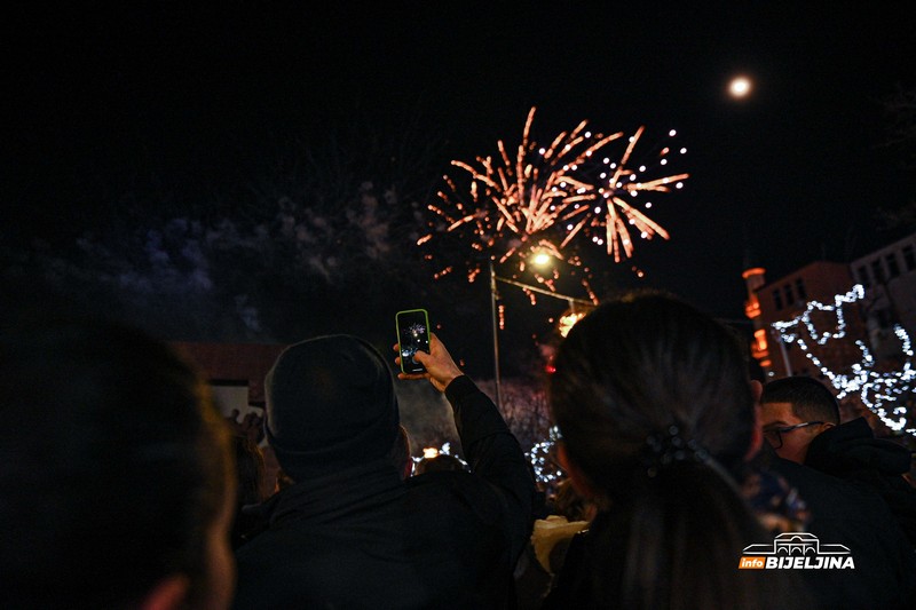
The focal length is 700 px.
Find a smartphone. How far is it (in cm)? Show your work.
Position in the image: (412, 338)
Edge pixels: (410, 373), (412, 309)
Apparent size = √((412 − 410)² + (373 − 309)²) = 64 px
True size ≈ 14.1 cm
Depth = focal length × true size / apparent size = 700 × 14.1 / 64 = 154.2 cm
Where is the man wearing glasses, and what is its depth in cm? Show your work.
Position in the image: (796, 414)
Edge pixels: (779, 456), (811, 378)
Apparent size = √((811 − 779)² + (456 − 378)²) = 84 px
True size ≈ 19.6 cm
Depth = focal length × true size / apparent size = 700 × 19.6 / 84 = 163.3 cm
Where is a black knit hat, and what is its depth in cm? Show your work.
Position in the image: (330, 406)
Edge pixels: (300, 480), (357, 338)
Apparent size = √((357 − 300)² + (480 − 338)²) = 153 px
True size ≈ 22.1 cm
Depth = focal length × true size / apparent size = 700 × 22.1 / 153 = 101.1 cm
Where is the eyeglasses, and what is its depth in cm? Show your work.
Position in the image: (780, 432)
Edge pixels: (766, 438), (822, 421)
Apparent size = √((822 − 766)² + (438 − 421)²) = 59 px
True size ≈ 13.4 cm
Depth = focal length × true size / apparent size = 700 × 13.4 / 59 = 159.0 cm
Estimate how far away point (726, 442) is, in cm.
89.5
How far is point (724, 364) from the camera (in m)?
0.921
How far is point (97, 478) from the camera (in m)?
0.634
